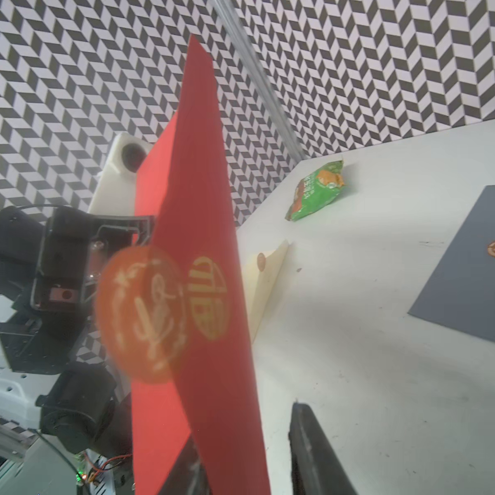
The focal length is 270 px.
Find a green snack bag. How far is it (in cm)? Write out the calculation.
Location: (320, 186)
Endpoints: (306, 177), (324, 206)
Span in pixels = sqrt((324 - 306)**2 + (206 - 177)**2) = 34 px
Actual span ~ 7.0 cm
Distance = focal length * actual span / span in pixels = 270 * 7.0 / 34 = 55.6 cm
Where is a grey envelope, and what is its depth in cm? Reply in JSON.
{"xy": [493, 298], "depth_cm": 26.9}
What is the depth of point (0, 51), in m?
0.486
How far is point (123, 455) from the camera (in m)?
0.394
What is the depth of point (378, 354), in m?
0.297
